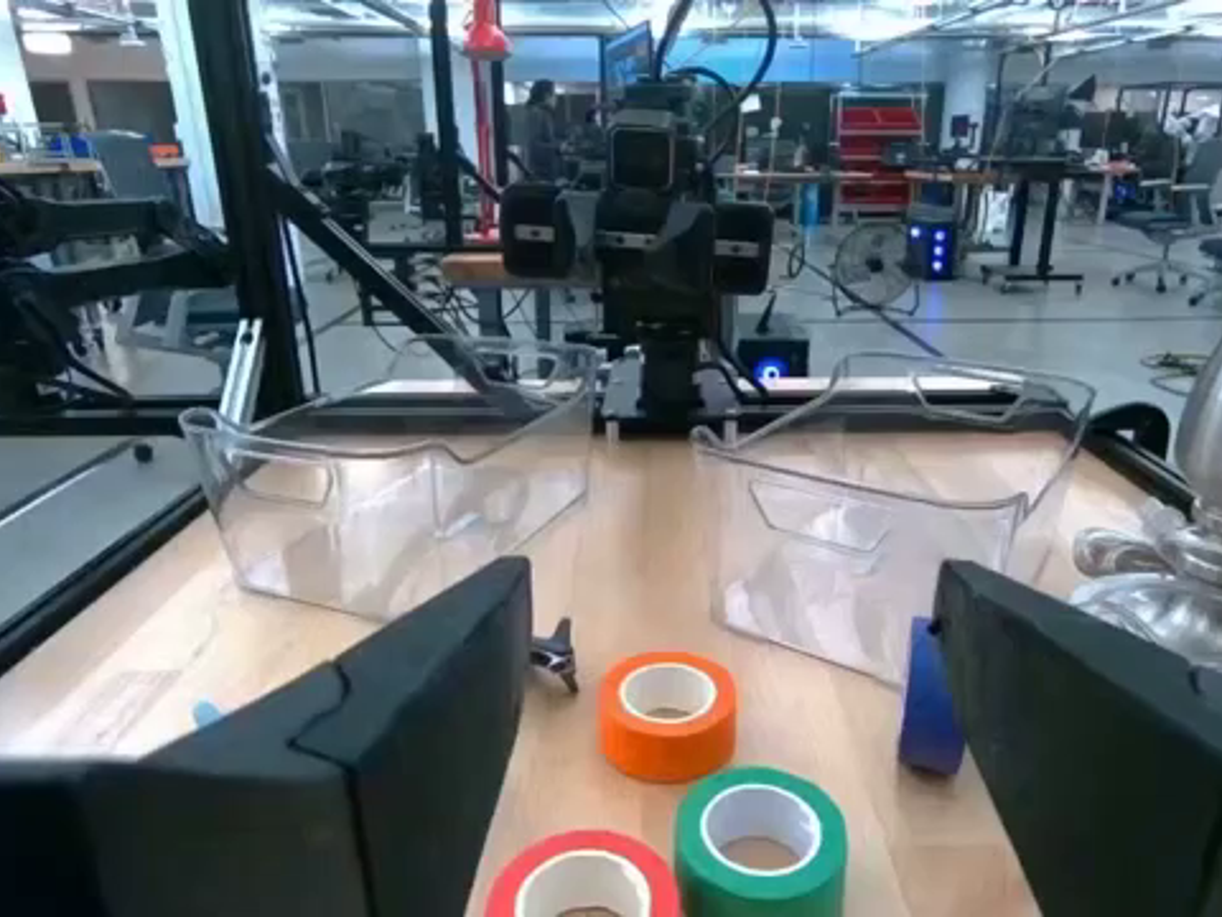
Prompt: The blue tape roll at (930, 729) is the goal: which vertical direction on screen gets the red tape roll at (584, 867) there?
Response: up

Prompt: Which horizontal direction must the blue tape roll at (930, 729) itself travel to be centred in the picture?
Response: left

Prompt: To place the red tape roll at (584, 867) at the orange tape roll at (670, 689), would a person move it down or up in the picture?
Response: up

